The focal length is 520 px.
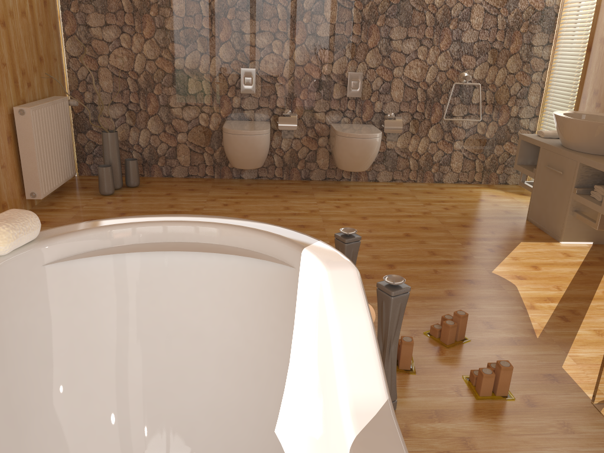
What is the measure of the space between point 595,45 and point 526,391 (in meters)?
3.04

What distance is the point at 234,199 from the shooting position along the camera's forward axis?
399 centimetres

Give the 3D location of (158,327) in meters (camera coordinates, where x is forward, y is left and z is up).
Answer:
(1.44, 0.39, -0.28)

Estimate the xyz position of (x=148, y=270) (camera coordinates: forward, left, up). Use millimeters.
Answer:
(1404, 412, -118)

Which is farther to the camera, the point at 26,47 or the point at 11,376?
the point at 26,47

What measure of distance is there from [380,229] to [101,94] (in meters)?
2.53

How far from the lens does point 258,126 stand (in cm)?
412

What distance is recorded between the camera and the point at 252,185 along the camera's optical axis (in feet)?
14.4

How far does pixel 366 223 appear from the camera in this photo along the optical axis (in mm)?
3577

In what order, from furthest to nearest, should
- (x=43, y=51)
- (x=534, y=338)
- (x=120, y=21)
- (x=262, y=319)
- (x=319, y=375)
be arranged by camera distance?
(x=120, y=21) > (x=43, y=51) > (x=534, y=338) > (x=262, y=319) > (x=319, y=375)

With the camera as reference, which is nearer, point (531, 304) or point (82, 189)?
point (531, 304)

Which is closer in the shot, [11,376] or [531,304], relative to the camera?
[11,376]

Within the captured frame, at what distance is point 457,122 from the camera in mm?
4513

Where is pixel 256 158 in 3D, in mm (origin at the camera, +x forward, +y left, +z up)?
(4096, 353, 529)

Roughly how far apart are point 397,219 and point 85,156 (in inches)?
104

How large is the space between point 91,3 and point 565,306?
12.7 feet

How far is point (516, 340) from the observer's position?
2.22 m

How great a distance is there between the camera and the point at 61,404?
4.26 feet

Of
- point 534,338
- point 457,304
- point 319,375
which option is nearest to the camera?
point 319,375

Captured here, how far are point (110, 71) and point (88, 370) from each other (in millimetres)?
3400

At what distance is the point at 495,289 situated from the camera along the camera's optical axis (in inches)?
105

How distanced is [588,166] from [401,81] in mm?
1714

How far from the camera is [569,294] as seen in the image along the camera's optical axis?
2659mm
